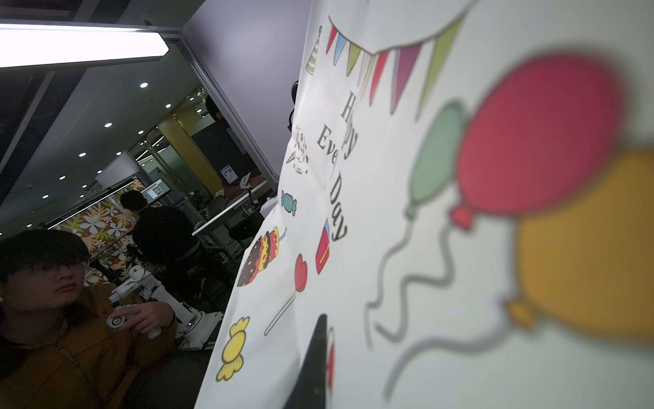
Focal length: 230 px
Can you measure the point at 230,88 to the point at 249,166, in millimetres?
The distance of the point at 230,88 from the point at 249,166 is about 307 mm.

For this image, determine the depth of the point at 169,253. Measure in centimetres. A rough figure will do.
The depth of the point at 169,253 is 242 cm.

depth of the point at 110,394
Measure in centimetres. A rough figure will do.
The distance from the camera to the point at 110,394 is 76 cm.

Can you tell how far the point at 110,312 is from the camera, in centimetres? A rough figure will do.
Seen from the camera, the point at 110,312 lies at a depth of 81 cm.

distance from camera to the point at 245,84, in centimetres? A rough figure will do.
The camera is separated from the point at 245,84 by 74 cm.

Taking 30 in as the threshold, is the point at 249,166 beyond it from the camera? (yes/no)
yes

